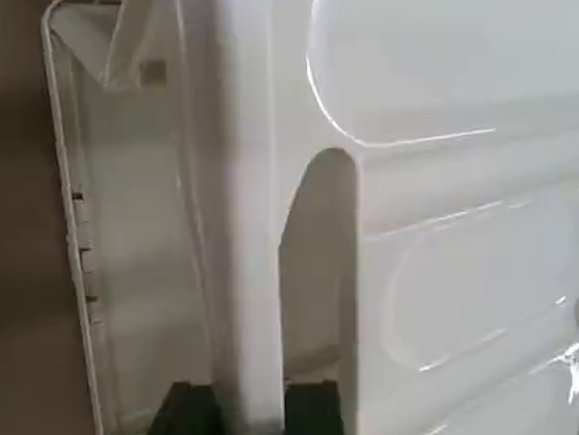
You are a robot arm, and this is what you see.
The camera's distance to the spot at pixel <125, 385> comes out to 14.1 inches.
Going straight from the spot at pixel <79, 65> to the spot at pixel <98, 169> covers 2.3 inches.
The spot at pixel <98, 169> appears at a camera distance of 12.3 inches.
